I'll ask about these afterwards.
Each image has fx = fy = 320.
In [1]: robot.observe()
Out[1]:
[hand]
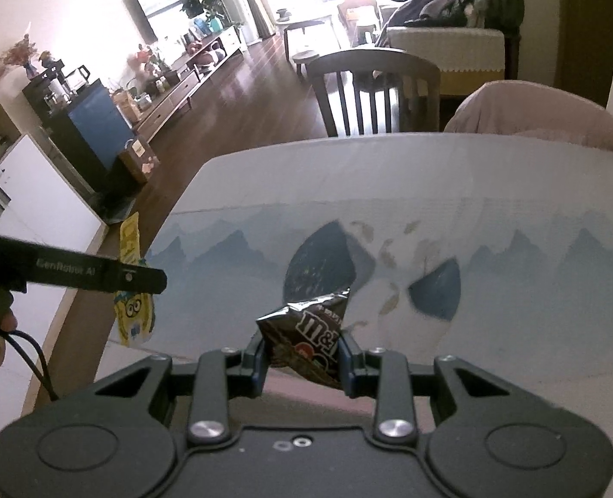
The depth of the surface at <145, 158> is 2.23m.
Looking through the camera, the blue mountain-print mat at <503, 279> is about 0.37m away.
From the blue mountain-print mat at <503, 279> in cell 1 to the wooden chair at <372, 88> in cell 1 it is 2.02m.
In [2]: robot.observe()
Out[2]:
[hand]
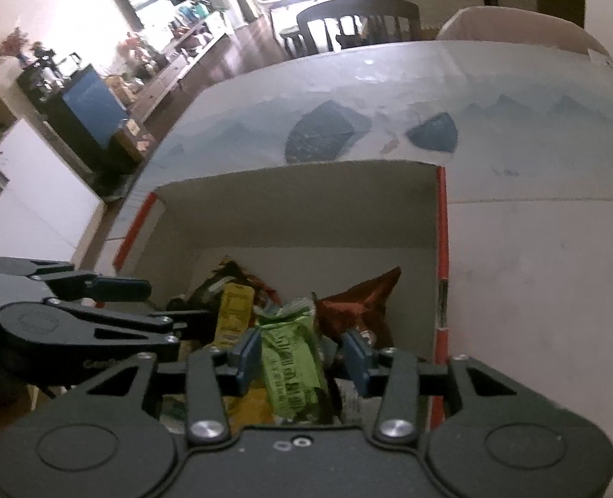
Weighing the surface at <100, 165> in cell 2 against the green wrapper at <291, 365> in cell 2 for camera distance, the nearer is the green wrapper at <291, 365> in cell 2.
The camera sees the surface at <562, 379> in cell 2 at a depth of 0.19m.
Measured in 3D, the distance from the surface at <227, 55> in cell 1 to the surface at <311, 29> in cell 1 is 1.17m.
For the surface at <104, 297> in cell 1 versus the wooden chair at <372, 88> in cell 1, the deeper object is the wooden chair at <372, 88> in cell 1.
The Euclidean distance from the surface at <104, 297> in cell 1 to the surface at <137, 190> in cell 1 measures 0.98m.
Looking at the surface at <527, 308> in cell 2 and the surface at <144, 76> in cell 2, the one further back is the surface at <144, 76> in cell 2.
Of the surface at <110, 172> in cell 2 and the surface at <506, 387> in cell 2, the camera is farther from the surface at <110, 172> in cell 2.
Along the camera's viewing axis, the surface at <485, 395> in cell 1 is 0.07m out.
